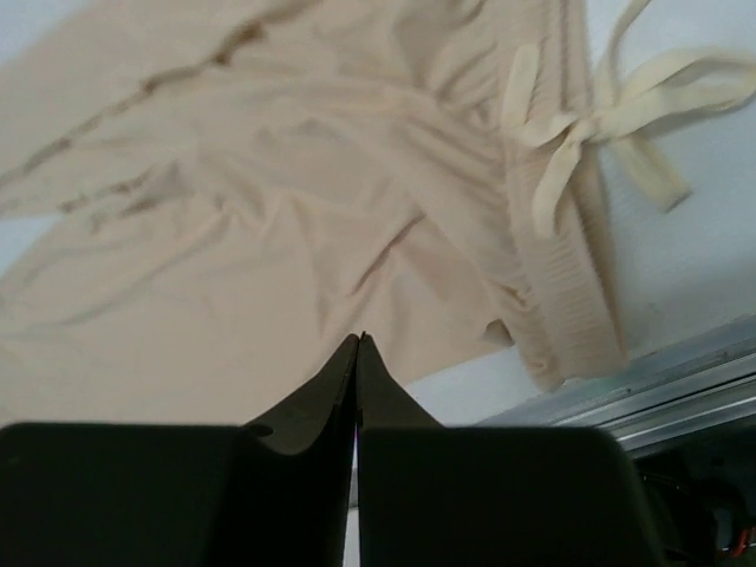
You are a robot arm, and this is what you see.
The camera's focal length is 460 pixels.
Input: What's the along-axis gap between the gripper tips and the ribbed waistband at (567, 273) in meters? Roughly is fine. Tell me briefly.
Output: About 0.07 m, forward only.
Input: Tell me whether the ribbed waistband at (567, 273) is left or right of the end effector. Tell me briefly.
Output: I'd say right.
